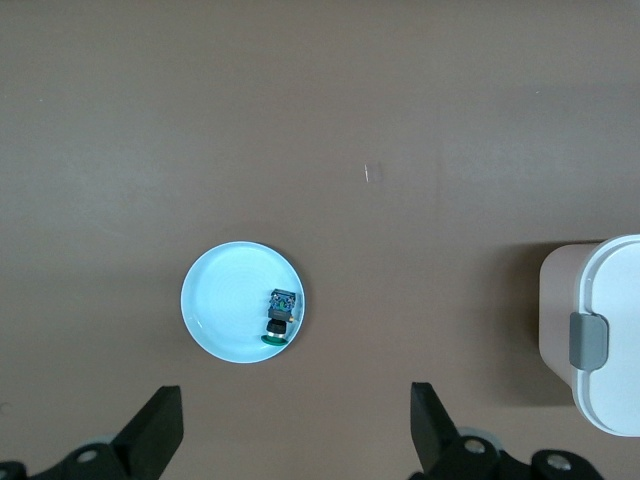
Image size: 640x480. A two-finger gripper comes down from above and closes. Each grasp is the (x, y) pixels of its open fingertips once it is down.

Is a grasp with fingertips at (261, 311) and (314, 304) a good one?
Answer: Yes

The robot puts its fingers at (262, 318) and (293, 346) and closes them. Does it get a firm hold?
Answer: Yes

